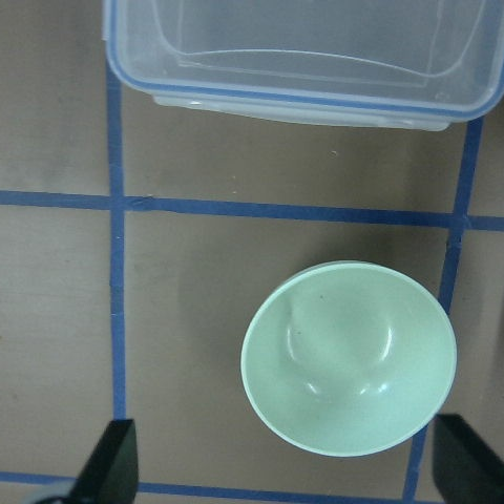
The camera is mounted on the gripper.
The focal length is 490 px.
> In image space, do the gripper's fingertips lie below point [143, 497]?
no
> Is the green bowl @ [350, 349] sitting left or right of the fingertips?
right
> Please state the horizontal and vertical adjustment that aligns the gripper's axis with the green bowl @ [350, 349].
right: 6.4 cm, down: 3.5 cm
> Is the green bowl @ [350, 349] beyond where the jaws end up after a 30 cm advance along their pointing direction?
no
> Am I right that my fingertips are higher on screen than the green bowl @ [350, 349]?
no
